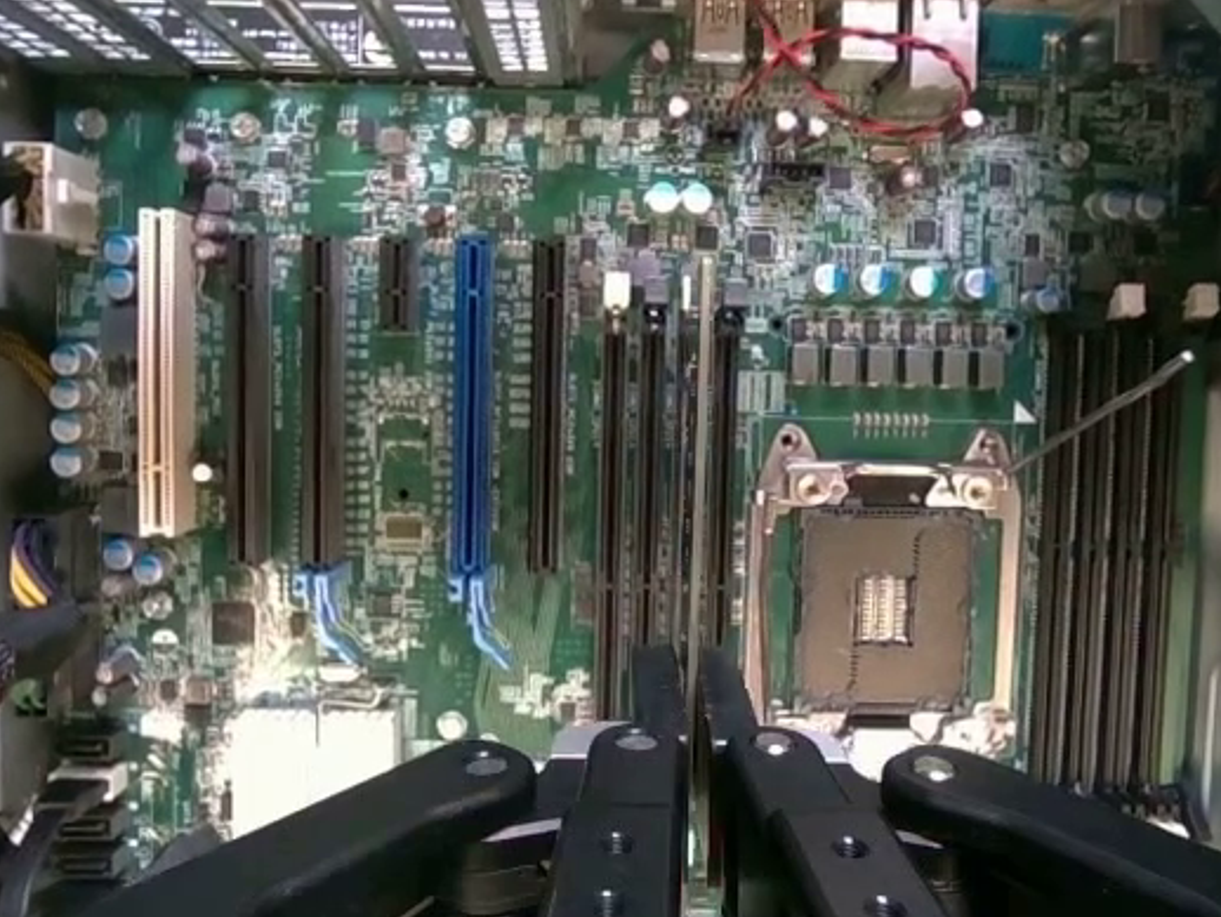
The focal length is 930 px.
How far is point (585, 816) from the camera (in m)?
0.092
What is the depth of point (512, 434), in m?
0.260
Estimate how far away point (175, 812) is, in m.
0.263
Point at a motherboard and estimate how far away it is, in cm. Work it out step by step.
Pixel: (463, 394)
Opposite edges: (59, 477), (1184, 386)
Size in the image = sqrt((1184 - 59)^2 + (477 - 386)^2) = 1129 px
True size: about 31.1 cm
Depth = focal length * true size / size in the image = 930 * 31.1 / 1129 = 25.6 cm
